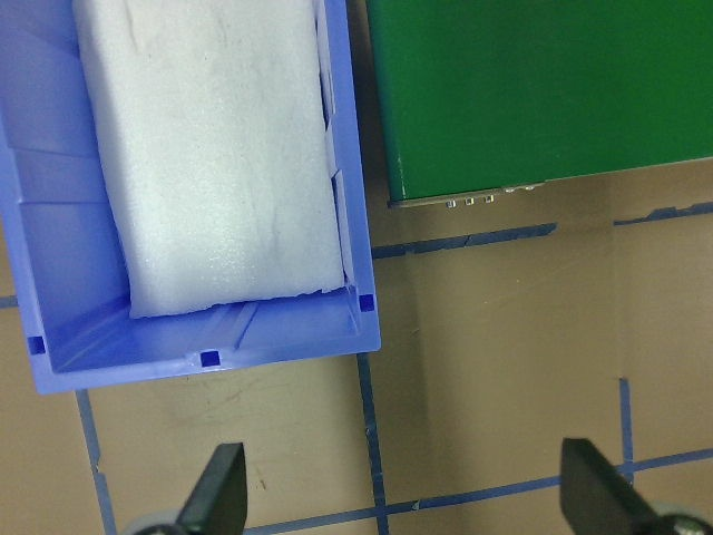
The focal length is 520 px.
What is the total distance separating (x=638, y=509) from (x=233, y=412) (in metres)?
0.389

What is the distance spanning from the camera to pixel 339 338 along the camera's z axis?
1.002 feet

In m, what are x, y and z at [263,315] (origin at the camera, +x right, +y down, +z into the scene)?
(-0.069, 0.033, 0.372)

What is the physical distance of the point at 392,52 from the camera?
1.157ft

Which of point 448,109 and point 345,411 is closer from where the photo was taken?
point 448,109

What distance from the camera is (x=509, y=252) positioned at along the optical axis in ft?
1.487

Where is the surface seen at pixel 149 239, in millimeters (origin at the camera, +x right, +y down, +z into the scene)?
(-158, -23, 389)

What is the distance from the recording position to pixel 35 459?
442mm

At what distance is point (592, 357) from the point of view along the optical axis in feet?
1.555

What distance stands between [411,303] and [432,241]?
2.26 inches

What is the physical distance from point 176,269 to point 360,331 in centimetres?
16.9

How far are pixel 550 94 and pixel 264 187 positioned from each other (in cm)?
21.8

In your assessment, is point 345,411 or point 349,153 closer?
point 349,153

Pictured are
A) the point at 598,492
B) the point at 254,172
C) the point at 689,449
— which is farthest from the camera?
the point at 689,449

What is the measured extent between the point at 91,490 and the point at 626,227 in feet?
1.723

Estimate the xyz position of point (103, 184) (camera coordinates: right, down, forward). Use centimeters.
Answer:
(-19.1, -6.4, 38.6)

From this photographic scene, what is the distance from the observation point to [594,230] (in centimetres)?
45.7

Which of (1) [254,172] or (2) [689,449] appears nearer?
(1) [254,172]

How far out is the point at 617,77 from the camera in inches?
14.43

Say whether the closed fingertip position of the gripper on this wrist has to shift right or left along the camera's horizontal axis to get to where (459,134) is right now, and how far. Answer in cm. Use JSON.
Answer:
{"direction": "right", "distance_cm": 5.8}

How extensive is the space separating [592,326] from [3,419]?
1.703ft

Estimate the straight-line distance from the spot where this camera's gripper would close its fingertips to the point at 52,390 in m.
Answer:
0.234

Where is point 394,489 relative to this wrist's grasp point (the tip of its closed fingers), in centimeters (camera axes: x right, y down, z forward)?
(2.0, 14.5, 31.5)

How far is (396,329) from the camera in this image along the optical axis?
17.88 inches

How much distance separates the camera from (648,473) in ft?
1.626

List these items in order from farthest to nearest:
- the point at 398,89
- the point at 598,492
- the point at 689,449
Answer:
the point at 689,449, the point at 398,89, the point at 598,492

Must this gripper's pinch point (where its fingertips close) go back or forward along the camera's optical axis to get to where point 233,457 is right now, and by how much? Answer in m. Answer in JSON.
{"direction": "back", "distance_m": 0.025}
